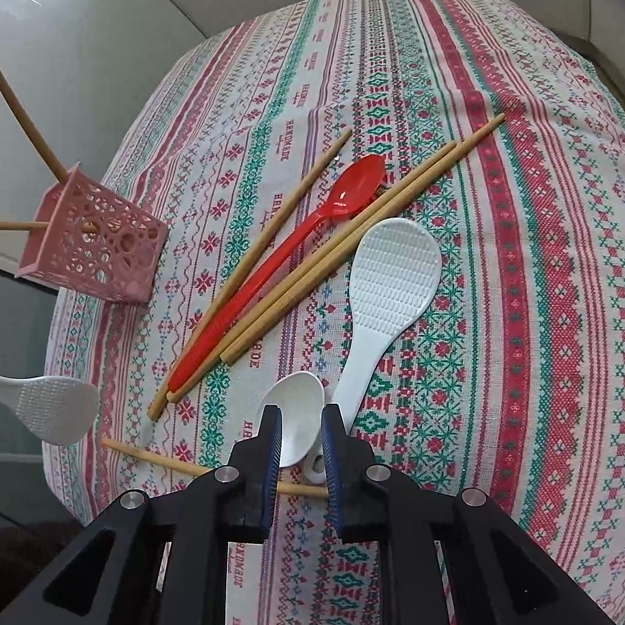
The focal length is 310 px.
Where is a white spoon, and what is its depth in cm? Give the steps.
Location: (296, 409)
Edge pixels: (278, 381), (311, 446)
Size in pixels = √((311 - 278)² + (446 - 381)²) = 73 px
True size ≈ 3.8 cm
Distance from the camera = focal length · true size / size in pixels = 310 · 3.8 / 73 = 16.1 cm
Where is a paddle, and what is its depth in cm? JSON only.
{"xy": [48, 409], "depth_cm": 13.0}
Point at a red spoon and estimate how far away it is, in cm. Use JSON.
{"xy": [301, 232], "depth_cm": 16.5}
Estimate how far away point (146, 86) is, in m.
0.53
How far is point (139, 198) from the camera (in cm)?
27.1
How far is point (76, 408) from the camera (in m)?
0.14
